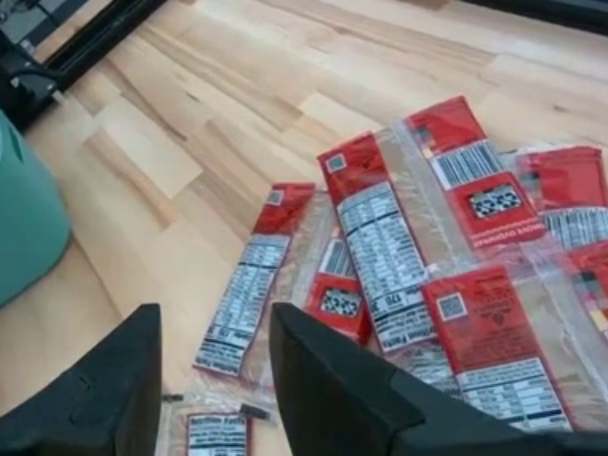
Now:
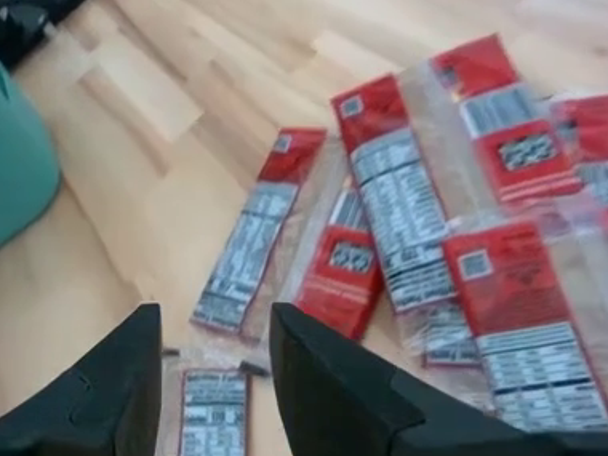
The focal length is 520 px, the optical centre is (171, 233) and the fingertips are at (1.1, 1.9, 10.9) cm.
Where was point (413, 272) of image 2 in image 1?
[397, 315]
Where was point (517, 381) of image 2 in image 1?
[496, 415]
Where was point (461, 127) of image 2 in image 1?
[435, 180]
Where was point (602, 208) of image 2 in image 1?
[563, 252]
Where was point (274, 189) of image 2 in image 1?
[268, 241]
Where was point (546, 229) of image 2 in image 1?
[514, 272]
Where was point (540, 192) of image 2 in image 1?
[507, 238]
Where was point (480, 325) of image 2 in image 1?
[460, 363]
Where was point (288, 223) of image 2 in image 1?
[282, 272]
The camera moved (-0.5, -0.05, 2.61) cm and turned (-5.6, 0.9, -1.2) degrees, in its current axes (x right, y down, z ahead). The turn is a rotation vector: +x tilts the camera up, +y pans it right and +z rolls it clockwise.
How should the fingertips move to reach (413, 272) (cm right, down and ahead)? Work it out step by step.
In image 1: (397, 315)
Lens distortion: small
Without the rotation = (397, 315) rotated by (5.6, -0.9, 1.2) degrees = (384, 268)
Parallax in x = 384 - 413 = -29 px
Pixels from centre = 384 - 171 = 213 px
Depth = (focal length × move right - pixels from centre × move ahead) / parallax = (520 × (-0.5) - 213 × 2.61) / (-29) = (-260 - 555.93) / (-29) = -815.93 / (-29) = 28.1 cm
Right of the camera = (x - centre x) × depth / focal length = (413 - 171) × 28.1 / 520 = 13.1 cm
Down from the camera = (y - centre y) × depth / focal length = (272 - 233) × 28.1 / 520 = 2.1 cm
From the fingertips = (right, down, depth) - fingertips = (13.1, 2.1, 28.1) - (1.1, 1.9, 10.9) = (12.0, 0.2, 17.2) cm
Is that point where the fingertips would close? no
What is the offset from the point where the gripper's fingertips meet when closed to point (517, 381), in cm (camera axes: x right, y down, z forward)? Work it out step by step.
In image 1: (496, 415)
Lens distortion: small
Without the rotation = (496, 415) rotated by (5.6, -0.9, 1.2) degrees = (472, 365)
Parallax in x = 472 - 517 = -45 px
Pixels from centre = 472 - 171 = 301 px
Depth = (focal length × move right - pixels from centre × move ahead) / parallax = (520 × (-0.5) - 301 × 2.61) / (-45) = (-260 - 785.61) / (-45) = -1045.61 / (-45) = 23.2 cm
Right of the camera ≈ 15.6 cm
Down from the camera ≈ 6.7 cm
From the fingertips = (right, down, depth) - fingertips = (15.6, 6.7, 23.2) - (1.1, 1.9, 10.9) = (14.5, 4.8, 12.3) cm
Is that point where the fingertips would close? no
